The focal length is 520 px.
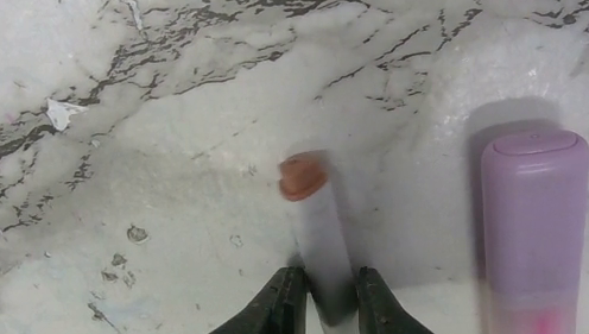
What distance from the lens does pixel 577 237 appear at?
0.379ft

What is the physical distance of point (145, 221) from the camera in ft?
0.488

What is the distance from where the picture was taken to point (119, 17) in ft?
0.409

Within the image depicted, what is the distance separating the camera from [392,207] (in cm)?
13.7

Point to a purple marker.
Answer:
(532, 233)

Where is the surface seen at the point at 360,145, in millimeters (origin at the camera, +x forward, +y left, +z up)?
(130, -17, 5)

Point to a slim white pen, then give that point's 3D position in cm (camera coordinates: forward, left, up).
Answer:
[318, 233], at (13.9, -0.7, -1.8)

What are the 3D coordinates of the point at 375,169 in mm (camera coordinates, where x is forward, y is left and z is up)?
(133, -21, -1)

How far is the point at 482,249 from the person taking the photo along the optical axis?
0.139 m

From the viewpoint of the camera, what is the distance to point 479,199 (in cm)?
13.2

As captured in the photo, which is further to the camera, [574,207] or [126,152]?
[126,152]

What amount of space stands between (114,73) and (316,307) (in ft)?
0.277

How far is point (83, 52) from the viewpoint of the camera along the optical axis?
0.130 m

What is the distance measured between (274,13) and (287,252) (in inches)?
2.55

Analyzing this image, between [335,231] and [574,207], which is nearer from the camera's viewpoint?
[574,207]

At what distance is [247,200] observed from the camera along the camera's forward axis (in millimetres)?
141

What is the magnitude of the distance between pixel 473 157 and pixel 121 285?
4.33 inches

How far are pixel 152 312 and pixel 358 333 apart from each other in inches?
2.54
